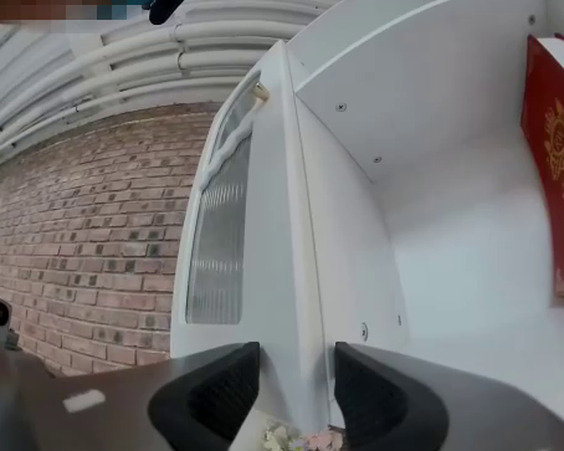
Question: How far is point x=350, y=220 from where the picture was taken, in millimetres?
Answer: approx. 189 mm

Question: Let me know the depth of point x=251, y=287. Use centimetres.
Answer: approx. 13.0 cm

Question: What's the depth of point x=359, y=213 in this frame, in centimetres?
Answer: approx. 22.0 cm

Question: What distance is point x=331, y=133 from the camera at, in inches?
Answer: approx. 10.3 in

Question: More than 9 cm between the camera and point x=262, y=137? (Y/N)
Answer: Y

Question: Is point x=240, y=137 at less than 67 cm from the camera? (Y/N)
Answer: Y

